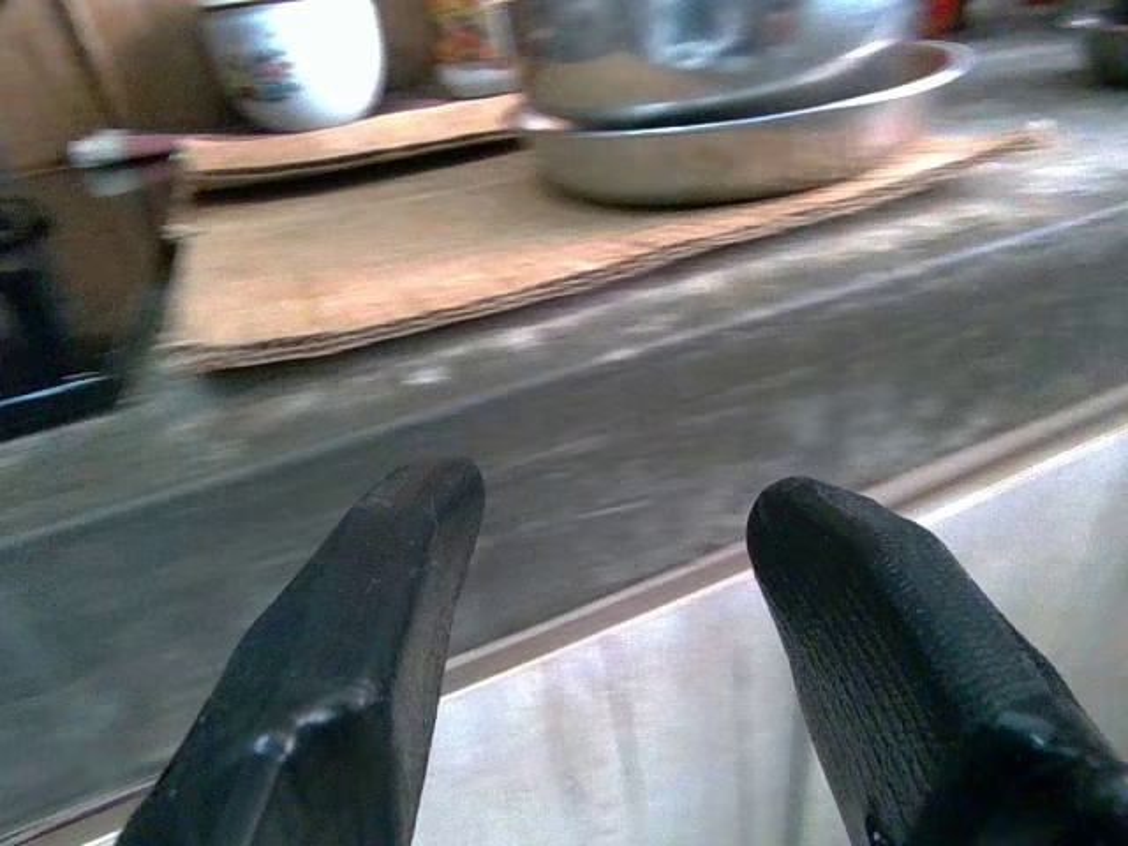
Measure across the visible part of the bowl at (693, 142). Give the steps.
True span ≈ 12.8 cm
Edges: (539, 168), (927, 104)
Span in the image = √((927 − 539)² + (168 − 104)²) = 393 px
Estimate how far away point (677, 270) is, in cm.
19.9
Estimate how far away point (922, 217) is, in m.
0.216
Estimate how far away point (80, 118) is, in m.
0.554
